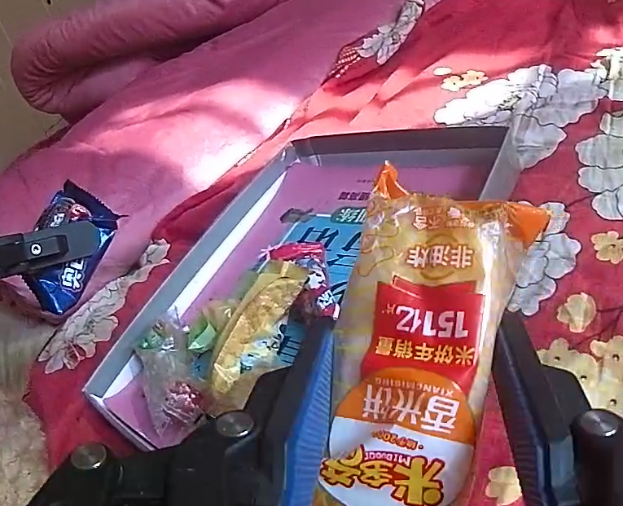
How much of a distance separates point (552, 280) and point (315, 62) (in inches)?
19.29

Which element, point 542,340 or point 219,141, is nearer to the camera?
point 542,340

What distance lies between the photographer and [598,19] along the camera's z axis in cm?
47.6

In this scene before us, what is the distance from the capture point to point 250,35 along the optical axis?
2.435 feet

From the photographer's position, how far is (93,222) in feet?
0.837

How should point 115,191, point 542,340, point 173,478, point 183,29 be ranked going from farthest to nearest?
point 183,29 → point 115,191 → point 542,340 → point 173,478

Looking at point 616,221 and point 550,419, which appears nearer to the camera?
point 550,419

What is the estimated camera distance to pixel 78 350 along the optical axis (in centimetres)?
44.3

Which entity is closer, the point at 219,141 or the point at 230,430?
the point at 230,430

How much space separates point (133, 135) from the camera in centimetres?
55.8

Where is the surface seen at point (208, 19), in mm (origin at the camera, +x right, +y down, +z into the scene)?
(-198, -401, 808)

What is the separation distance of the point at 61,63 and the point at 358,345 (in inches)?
37.32

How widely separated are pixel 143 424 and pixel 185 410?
0.062m

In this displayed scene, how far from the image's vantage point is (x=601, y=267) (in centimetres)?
23.6

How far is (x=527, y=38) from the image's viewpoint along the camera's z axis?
511 millimetres

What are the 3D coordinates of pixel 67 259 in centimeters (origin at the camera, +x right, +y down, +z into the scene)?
(-12.9, 0.6, 24.1)

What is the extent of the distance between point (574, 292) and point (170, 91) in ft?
1.927

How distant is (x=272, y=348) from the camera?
0.307 meters

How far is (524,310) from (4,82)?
2414 millimetres

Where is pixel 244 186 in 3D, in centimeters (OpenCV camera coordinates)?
(-6.7, -6.5, 49.1)

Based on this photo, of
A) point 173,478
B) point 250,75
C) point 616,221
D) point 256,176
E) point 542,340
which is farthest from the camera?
point 250,75

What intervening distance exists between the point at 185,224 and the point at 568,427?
1.577 ft

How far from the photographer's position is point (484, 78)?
476mm
